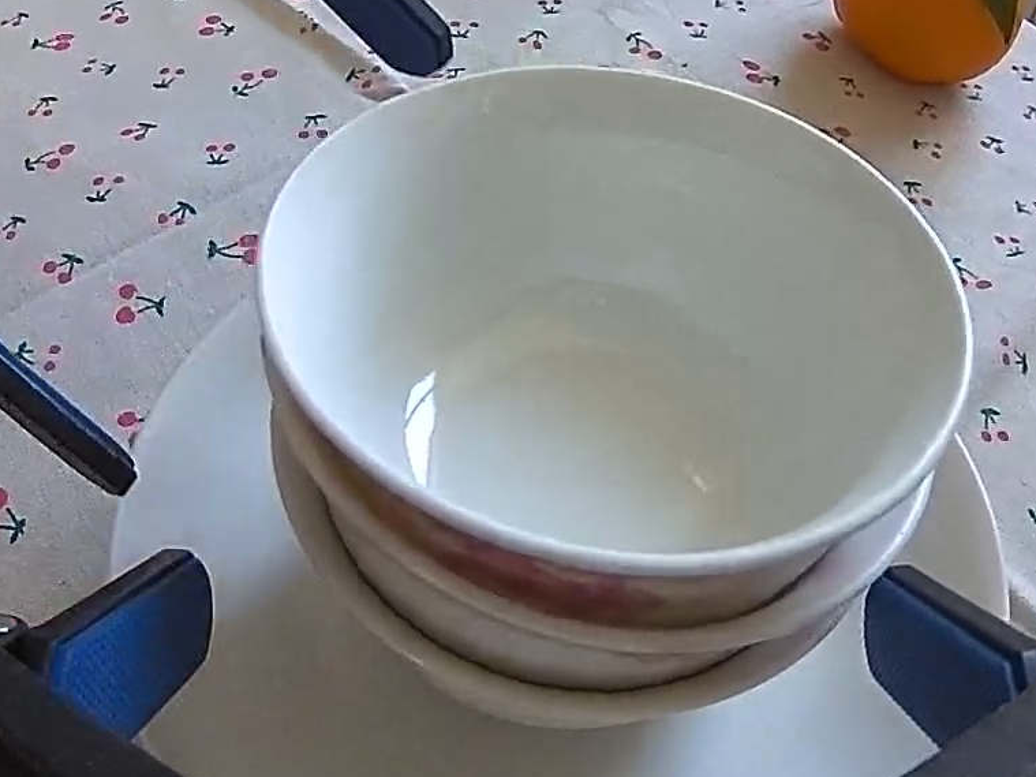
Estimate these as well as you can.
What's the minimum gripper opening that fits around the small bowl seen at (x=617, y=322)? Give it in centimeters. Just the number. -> 9.6
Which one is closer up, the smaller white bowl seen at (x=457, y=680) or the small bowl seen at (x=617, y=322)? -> smaller white bowl
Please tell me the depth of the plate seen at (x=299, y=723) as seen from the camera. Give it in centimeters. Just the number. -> 18.9
